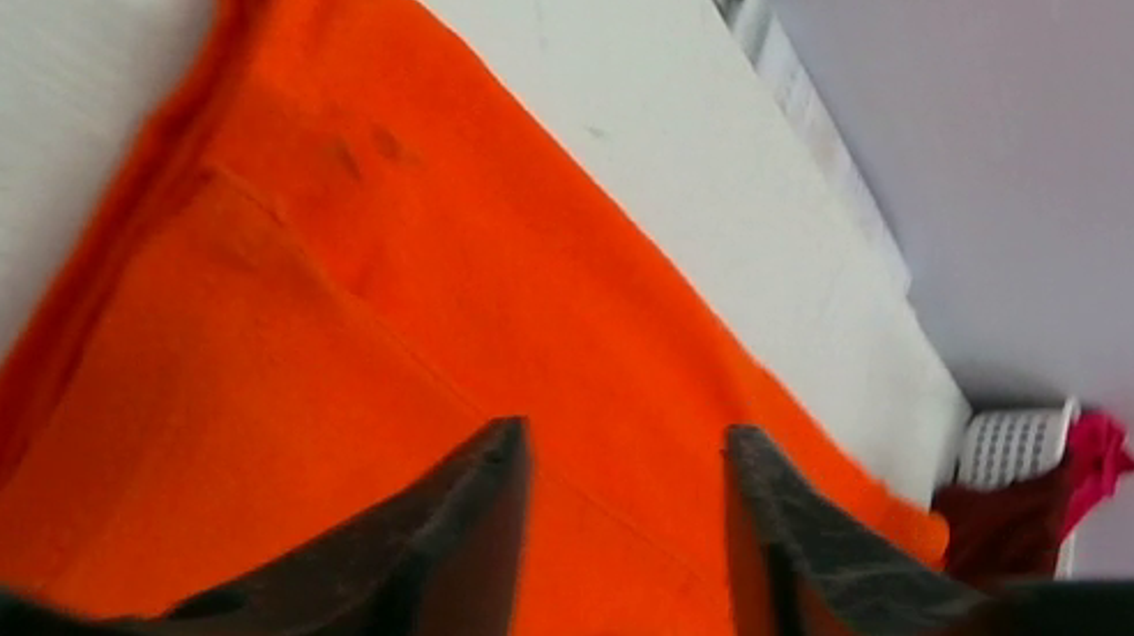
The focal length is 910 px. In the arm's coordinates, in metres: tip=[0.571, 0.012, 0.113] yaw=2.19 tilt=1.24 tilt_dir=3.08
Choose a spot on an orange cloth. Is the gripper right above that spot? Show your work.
Orange cloth: pixel (342, 261)
Spot straight below the gripper: (296, 410)
Error right in the image ~ 0.011 m
Error up in the image ~ 0.031 m
Image right, in the arm's axes = (cos(yaw), sin(yaw)) = (cos(2.19), sin(2.19)) = (-0.580, 0.814)
Image up, in the arm's axes = (-sin(yaw), cos(yaw)) = (-0.814, -0.580)
Move = error right * image right + error up * image up = 0.011 * (-0.580, 0.814) + 0.031 * (-0.814, -0.580) = (-0.032, -0.009) m
New position = tip + move = (0.571, 0.012) + (-0.032, -0.009) = (0.539, 0.003) m
Length of the move = sqrt((-0.032)**2 + (-0.009)**2) = 0.033 m
Lined up (within 0.02 m)? 0.033 >= 0.02, so no
